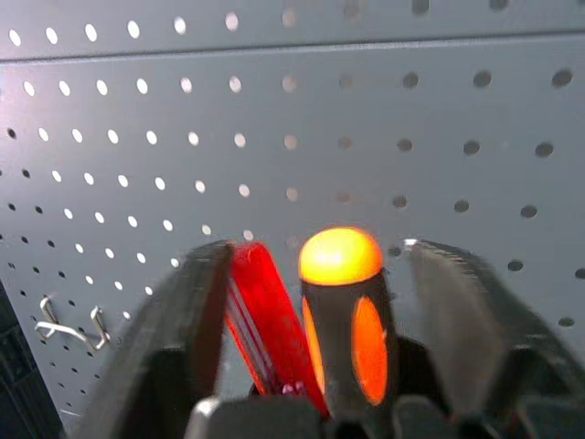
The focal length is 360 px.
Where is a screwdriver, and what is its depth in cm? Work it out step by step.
Pixel: (343, 311)
Endpoints: (332, 228), (364, 412)
Size in the image = sqrt((364 - 332)^2 + (412 - 228)^2) = 187 px
Actual size ≈ 5.2 cm
Distance = focal length * actual size / size in the image = 360 * 5.2 / 187 = 10.0 cm
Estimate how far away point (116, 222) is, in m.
0.233
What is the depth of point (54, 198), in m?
0.238
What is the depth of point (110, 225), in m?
0.236
